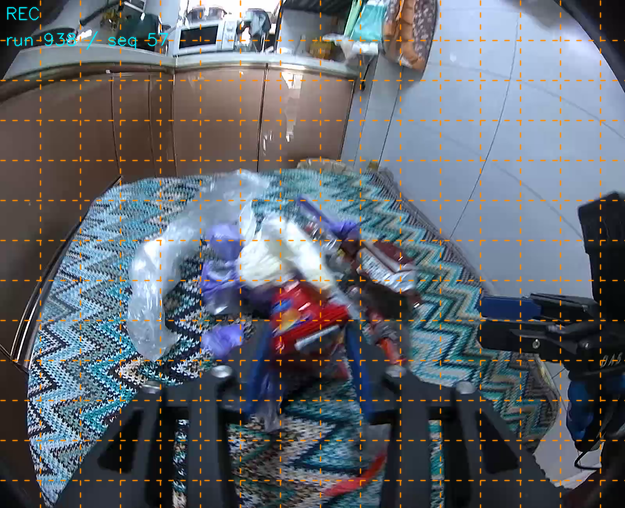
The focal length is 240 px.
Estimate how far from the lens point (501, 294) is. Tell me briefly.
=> 21.0 in from the camera.
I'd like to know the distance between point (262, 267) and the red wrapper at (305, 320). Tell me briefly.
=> Looks like 1.9 in.
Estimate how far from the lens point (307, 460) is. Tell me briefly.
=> 4.5 in, roughly.
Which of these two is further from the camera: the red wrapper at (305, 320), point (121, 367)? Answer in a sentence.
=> Point (121, 367), it's more distant.
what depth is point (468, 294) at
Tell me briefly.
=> Roughly 9.9 in from the viewpoint.
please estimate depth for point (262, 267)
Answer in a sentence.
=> Point (262, 267) sits about 5.5 in away.
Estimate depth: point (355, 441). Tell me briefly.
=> 5.0 in, roughly.
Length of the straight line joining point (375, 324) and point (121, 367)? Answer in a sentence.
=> It's about 8.2 in.
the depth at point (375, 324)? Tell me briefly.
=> Looks like 7.1 in.
